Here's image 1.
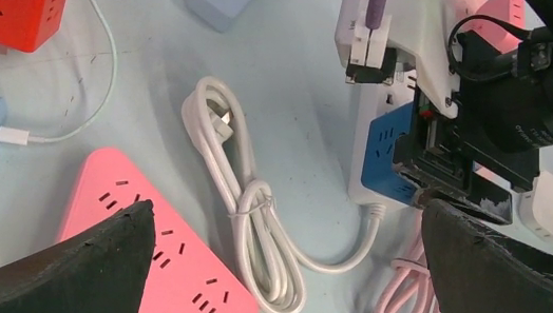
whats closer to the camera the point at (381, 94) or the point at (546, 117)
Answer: the point at (546, 117)
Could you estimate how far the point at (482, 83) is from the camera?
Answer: ~244 millimeters
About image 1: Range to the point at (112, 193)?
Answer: ~281 millimeters
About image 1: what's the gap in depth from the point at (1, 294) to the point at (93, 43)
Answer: ~260 millimeters
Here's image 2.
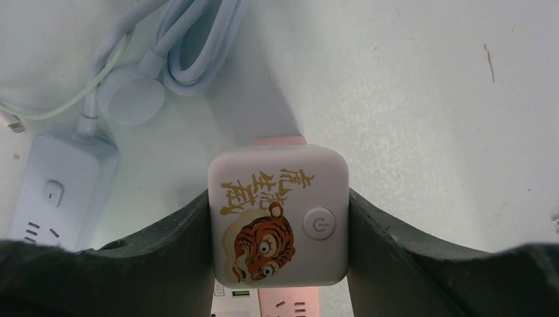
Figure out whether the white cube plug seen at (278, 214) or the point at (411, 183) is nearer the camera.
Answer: the white cube plug seen at (278, 214)
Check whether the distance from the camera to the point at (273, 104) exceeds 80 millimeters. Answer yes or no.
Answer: yes
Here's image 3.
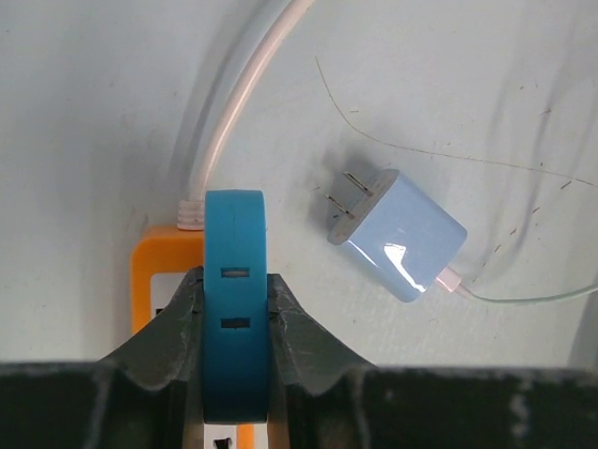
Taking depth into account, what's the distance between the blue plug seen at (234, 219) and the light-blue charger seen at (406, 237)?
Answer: ~99 millimeters
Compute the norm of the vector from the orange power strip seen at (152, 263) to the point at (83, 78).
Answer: ~88 millimeters
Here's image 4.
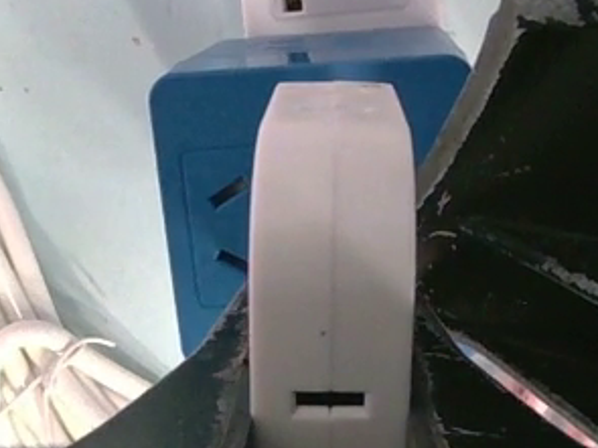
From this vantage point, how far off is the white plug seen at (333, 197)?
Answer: ~92 millimeters
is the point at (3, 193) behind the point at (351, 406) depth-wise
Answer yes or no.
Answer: yes
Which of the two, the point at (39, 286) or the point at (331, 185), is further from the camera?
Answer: the point at (39, 286)
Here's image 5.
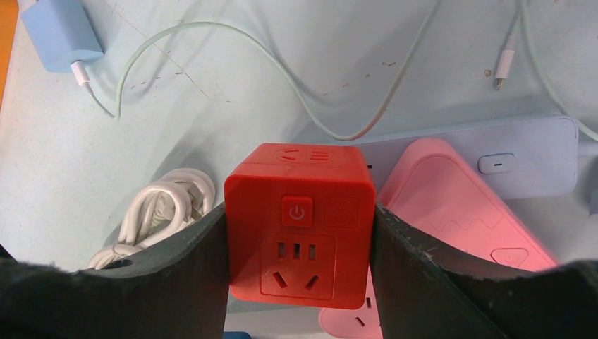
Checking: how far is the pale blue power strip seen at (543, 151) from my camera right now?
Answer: ~160 millimeters
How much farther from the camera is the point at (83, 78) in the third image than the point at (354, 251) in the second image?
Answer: 68 millimeters
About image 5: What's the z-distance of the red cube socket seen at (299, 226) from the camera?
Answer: ~117 millimeters
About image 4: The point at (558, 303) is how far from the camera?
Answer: ~122 millimeters
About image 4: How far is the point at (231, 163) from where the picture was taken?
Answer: ~160 millimeters
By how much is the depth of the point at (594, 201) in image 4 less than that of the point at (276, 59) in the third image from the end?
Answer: 91 millimeters
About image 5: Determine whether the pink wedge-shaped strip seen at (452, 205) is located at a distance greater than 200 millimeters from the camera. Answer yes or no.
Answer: no
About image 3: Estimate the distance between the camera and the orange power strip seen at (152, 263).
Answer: ~164 millimeters
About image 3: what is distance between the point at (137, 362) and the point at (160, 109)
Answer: ~143 millimeters
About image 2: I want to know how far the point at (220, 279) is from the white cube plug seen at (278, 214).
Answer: ~36 millimeters
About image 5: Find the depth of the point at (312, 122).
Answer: ~216 millimeters
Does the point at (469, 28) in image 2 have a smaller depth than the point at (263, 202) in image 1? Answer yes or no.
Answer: yes
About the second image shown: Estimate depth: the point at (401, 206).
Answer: ~215 millimeters
